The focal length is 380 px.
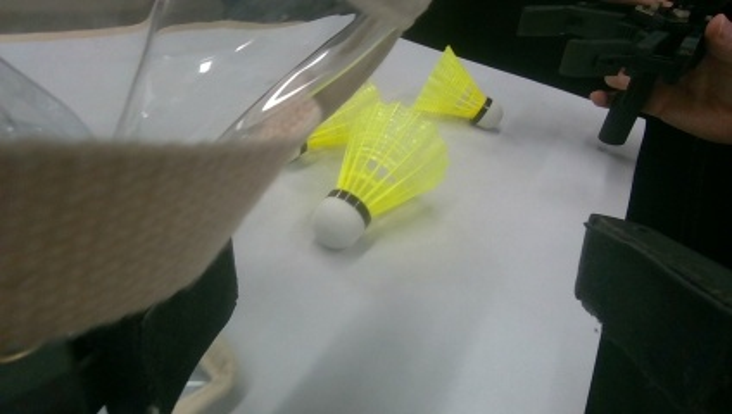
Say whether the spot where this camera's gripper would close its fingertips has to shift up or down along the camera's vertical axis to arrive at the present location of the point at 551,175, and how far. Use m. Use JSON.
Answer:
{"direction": "up", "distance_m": 0.034}

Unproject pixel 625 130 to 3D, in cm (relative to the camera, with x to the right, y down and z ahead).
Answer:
(23.6, -7.0, 33.8)

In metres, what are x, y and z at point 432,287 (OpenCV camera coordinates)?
(0.033, 0.040, 0.186)

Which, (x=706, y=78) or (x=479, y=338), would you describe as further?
(x=706, y=78)

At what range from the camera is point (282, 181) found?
235 millimetres

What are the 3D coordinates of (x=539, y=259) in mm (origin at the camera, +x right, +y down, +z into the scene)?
(101, 31, 219)

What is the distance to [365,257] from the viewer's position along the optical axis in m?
0.19

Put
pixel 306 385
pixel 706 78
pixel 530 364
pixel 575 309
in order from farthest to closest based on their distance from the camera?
pixel 706 78 → pixel 575 309 → pixel 530 364 → pixel 306 385

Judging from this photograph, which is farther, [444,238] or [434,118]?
[434,118]

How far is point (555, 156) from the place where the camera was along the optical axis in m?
0.34

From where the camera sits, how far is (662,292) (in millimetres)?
69

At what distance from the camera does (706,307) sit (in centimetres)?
6.1

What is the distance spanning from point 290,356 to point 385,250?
0.08 m

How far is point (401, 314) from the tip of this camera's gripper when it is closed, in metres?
0.07

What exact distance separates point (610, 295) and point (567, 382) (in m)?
0.10

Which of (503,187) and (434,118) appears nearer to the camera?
(503,187)

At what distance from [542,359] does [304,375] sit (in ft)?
0.34

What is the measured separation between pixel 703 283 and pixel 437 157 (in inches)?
6.02

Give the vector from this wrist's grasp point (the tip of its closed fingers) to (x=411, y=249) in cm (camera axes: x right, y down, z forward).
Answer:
(1.5, 1.5, 9.2)

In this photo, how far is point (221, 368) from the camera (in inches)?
5.08

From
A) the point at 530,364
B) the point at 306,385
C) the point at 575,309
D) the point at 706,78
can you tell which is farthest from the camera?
the point at 706,78

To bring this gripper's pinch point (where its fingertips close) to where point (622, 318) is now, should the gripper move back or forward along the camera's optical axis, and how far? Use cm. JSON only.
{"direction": "back", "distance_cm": 3.6}

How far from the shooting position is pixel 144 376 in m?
0.06

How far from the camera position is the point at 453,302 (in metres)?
0.18

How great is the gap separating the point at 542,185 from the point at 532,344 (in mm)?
155

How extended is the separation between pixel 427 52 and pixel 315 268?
462mm

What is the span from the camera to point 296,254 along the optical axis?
188mm
